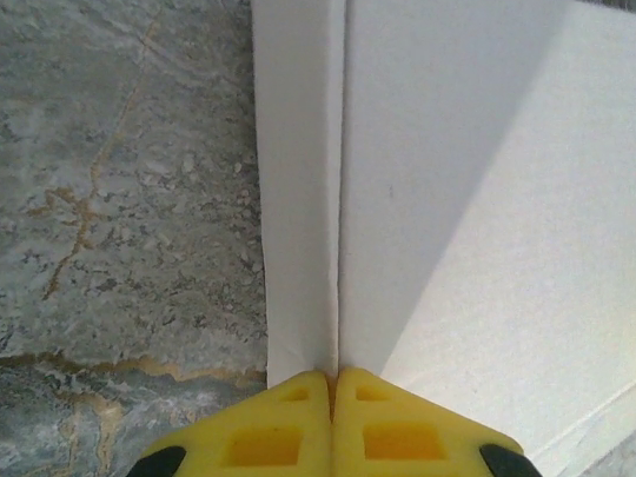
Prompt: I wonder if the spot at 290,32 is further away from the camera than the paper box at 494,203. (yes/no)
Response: no

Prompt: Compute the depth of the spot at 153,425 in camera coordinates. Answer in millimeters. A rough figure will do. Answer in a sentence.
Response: From the lens, the spot at 153,425 is about 105 mm away.

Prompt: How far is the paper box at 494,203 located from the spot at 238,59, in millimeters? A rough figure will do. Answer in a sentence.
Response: The direct distance between the paper box at 494,203 and the spot at 238,59 works out to 66 mm.

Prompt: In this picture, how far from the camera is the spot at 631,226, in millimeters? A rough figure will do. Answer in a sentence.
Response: The z-distance from the camera to the spot at 631,226 is 158 mm.

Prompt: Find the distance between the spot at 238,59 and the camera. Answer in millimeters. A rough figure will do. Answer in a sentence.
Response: The spot at 238,59 has a depth from the camera of 96 mm.

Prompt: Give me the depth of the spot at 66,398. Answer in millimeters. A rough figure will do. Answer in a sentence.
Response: By my estimate, the spot at 66,398 is 93 mm from the camera.

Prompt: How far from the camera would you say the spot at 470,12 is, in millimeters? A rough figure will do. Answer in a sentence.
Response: The spot at 470,12 sits 87 mm from the camera.

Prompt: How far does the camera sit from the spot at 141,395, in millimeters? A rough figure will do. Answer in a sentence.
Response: The picture puts the spot at 141,395 at a depth of 101 mm.

